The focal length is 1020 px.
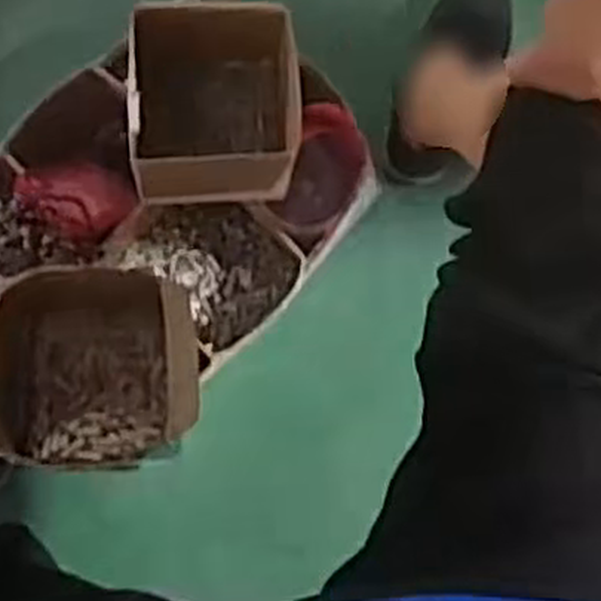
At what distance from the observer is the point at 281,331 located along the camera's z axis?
0.977 m

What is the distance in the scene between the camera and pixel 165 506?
0.930 meters

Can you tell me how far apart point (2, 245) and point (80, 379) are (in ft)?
0.535

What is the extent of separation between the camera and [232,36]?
0.794 metres

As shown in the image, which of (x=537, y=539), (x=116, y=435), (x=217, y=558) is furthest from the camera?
(x=217, y=558)

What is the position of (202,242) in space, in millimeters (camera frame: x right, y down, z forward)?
(-90, -53, 934)

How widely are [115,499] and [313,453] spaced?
7.65 inches

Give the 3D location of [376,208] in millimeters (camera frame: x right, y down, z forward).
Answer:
(74, -91, 1001)

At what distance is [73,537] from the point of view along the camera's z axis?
88.5 centimetres

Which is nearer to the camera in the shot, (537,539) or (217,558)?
(537,539)

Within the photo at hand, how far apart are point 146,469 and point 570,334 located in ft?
1.692

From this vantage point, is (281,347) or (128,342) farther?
(281,347)

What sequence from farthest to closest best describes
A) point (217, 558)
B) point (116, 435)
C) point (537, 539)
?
point (217, 558), point (116, 435), point (537, 539)

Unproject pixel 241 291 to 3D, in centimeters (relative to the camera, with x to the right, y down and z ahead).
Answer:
(-5.4, -0.8, 91.9)

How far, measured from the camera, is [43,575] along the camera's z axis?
0.649 meters

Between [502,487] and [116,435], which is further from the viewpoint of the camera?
[116,435]

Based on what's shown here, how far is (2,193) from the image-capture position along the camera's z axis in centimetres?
89.5

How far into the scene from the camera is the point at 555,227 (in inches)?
20.83

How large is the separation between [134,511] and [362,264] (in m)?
0.314

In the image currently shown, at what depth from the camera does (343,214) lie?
880 millimetres

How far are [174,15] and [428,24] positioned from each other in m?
0.344

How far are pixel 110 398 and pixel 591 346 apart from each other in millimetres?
435

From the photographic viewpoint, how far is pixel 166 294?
74.1cm
